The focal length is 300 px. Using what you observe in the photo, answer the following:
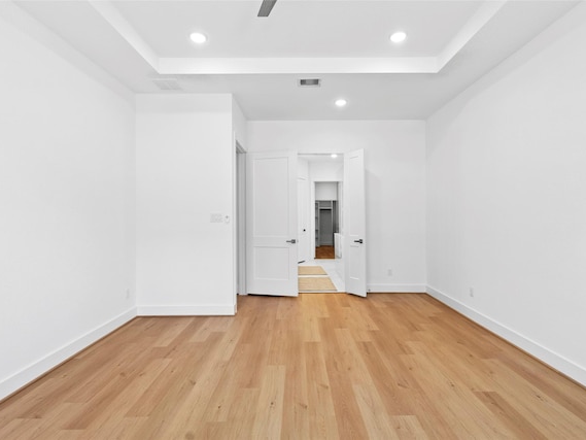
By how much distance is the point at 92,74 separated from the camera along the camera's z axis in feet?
10.0

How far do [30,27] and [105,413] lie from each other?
286 centimetres

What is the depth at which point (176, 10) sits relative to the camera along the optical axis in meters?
2.58

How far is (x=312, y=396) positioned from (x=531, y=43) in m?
3.47

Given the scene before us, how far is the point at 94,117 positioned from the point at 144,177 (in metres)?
0.92

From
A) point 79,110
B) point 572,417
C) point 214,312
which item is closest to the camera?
point 572,417

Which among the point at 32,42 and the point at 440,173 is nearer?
the point at 32,42

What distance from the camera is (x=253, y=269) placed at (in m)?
4.87

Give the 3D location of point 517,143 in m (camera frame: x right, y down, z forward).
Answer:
(2.16, -0.73, 2.83)

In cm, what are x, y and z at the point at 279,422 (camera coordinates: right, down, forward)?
(-8, 122, 181)

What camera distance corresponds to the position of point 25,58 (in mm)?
2327

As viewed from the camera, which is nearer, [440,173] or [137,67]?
[137,67]

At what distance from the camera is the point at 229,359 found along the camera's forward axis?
2657mm

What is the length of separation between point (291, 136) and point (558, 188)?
3.63m

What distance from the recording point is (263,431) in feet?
5.71

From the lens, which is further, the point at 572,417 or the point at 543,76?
the point at 543,76

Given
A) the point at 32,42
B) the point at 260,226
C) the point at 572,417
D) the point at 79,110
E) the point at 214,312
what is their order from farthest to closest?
the point at 260,226
the point at 214,312
the point at 79,110
the point at 32,42
the point at 572,417

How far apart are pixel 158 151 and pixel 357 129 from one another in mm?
3113

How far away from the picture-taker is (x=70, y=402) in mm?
2073

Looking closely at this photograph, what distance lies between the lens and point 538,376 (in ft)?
7.49

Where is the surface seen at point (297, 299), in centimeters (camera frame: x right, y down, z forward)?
(7, 121, 459)

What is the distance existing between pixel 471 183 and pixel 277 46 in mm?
2733

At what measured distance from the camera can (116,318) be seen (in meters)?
3.42
